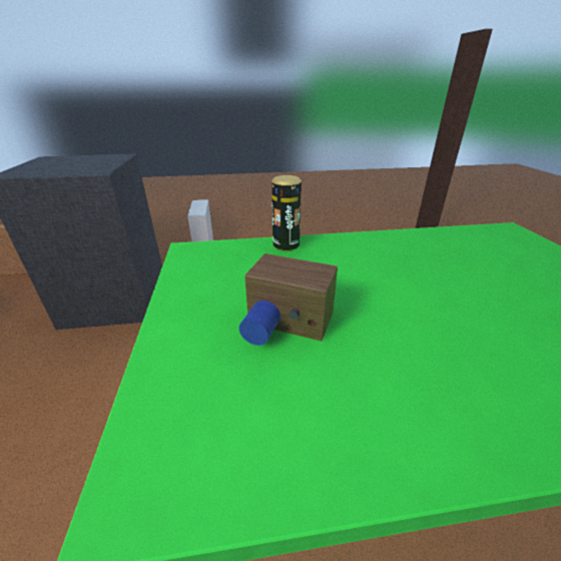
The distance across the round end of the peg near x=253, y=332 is 0.038 m.
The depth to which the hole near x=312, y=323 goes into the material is 0.006 m.
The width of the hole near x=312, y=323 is 0.012 m.
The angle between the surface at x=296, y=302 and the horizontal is 90°.
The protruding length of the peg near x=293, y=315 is 0.008 m.
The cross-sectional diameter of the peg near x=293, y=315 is 0.012 m.
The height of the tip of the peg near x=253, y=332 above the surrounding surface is 0.041 m.
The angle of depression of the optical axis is 32°.
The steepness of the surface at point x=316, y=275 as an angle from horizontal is 0°.
